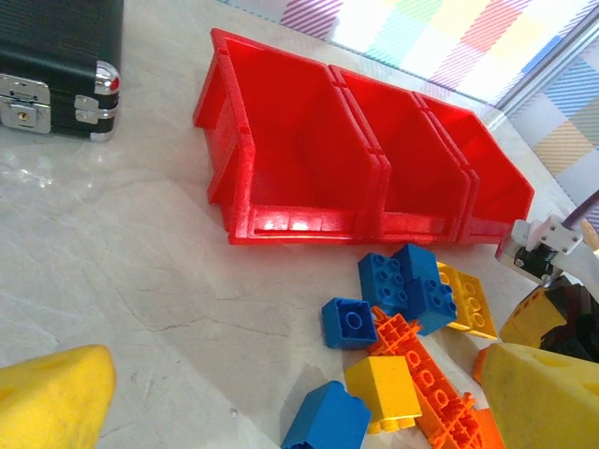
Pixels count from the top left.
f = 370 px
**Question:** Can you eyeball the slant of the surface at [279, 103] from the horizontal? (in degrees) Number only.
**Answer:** 80

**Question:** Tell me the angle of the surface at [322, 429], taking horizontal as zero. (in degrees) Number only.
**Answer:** 1

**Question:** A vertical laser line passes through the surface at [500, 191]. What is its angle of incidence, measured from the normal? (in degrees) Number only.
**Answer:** 85

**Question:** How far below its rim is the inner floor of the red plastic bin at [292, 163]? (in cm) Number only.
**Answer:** 7.7

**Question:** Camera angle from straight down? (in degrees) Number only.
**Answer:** 47

